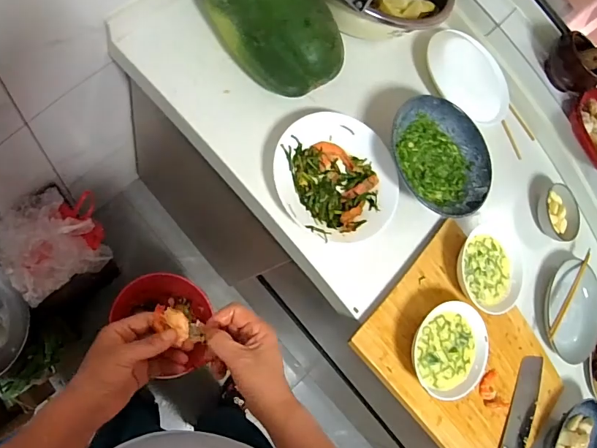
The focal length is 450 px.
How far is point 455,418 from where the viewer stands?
670mm

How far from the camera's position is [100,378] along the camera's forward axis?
39.1 cm

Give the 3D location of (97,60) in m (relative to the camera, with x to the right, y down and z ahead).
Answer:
(-0.324, -0.280, 0.663)

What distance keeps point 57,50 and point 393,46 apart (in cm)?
59.0

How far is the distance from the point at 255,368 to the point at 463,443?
0.469 meters

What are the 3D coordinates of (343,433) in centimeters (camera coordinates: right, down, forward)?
(19.6, 77.2, 154.6)

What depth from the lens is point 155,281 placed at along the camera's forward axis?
1.197 meters

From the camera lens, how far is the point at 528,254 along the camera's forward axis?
2.694 feet

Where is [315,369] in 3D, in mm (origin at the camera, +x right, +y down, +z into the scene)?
(70, 486, 1461)

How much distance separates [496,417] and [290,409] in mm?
496

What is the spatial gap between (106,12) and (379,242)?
1.793 feet

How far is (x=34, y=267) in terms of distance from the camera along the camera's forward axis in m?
0.782

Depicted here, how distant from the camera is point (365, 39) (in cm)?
77.7

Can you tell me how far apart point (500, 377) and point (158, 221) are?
1149 millimetres

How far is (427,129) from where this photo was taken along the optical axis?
2.365ft

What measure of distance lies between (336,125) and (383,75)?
0.161m

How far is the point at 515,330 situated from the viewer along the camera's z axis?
740 millimetres

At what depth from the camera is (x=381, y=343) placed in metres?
0.640
